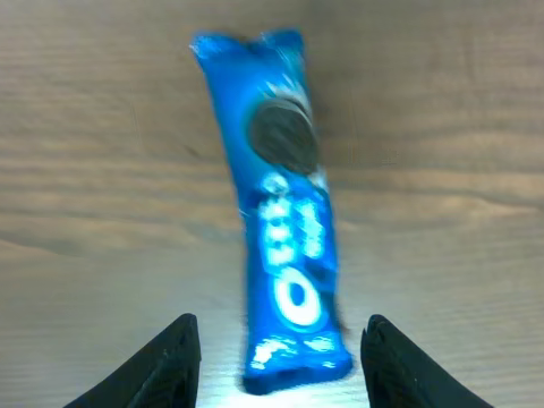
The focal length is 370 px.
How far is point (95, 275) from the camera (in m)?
0.212
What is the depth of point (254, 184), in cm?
18.6
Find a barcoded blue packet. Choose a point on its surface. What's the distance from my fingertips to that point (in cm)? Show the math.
Where the fingertips would meet: at (274, 335), depth ≈ 9.5 cm
Barcoded blue packet: at (296, 353), depth ≈ 18.1 cm
Ahead = object depth − fingertip depth = 18.1 − 9.5 = 8.6 cm
Right of the fingertips ≈ 1.0 cm
Down from the fingertips ≈ 3.9 cm
Straight-line distance = √(ahead² + right² + down²) = √(8.6² + 1.0² + 3.9²) = 9.5 cm
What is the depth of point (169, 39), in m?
0.220
